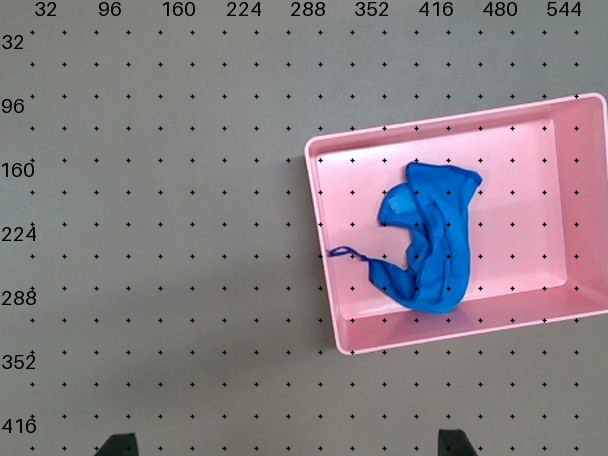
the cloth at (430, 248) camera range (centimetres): 61.2
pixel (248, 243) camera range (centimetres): 64.9
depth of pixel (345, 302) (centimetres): 65.4
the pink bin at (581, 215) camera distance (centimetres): 59.0
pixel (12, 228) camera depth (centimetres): 65.5
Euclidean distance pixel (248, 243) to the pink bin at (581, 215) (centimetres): 40.6
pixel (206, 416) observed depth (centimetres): 67.4
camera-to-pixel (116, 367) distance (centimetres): 67.0
